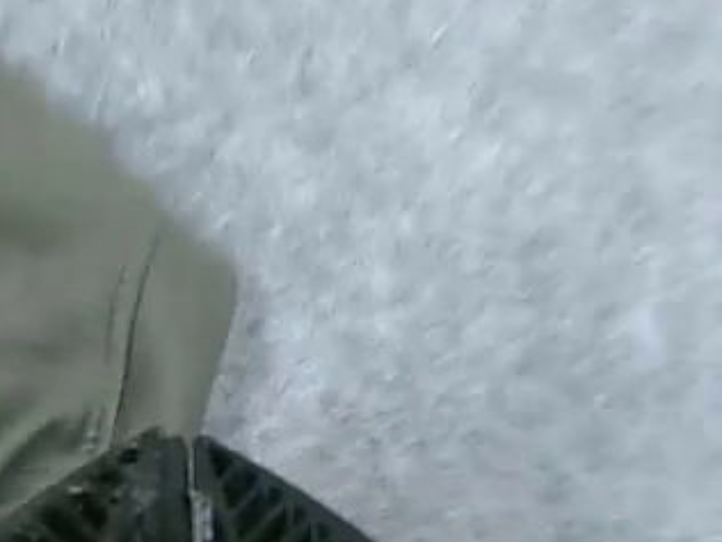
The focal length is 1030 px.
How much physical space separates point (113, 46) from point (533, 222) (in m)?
0.103

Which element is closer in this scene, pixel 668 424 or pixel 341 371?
pixel 341 371

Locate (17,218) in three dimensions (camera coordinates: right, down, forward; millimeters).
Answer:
(-66, -10, 195)

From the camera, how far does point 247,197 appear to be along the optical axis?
0.214 metres

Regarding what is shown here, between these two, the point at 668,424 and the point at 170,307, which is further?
the point at 668,424

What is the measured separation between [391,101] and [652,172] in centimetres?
7.0

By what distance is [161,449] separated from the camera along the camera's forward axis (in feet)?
0.426

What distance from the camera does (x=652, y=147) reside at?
0.254 m

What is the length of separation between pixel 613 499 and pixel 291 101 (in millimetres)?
129

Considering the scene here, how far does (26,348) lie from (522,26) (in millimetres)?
127

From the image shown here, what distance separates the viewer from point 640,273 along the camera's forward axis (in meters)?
0.258

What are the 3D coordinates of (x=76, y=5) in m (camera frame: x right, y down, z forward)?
(-0.054, -0.050, 0.195)

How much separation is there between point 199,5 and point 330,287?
6.4cm

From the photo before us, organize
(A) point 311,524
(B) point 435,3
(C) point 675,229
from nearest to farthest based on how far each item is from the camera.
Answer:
(A) point 311,524 → (B) point 435,3 → (C) point 675,229

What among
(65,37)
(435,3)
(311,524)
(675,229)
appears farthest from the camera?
(675,229)

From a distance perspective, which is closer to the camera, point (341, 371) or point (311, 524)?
point (311, 524)

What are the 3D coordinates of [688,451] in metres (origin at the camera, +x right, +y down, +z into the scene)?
(0.082, 0.046, 0.271)

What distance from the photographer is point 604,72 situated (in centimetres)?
24.5

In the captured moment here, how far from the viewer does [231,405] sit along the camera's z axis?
0.717 feet

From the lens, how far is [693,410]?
0.885ft

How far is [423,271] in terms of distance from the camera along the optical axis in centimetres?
23.4

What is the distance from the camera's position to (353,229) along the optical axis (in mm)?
225

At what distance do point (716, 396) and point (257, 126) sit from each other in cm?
14.0
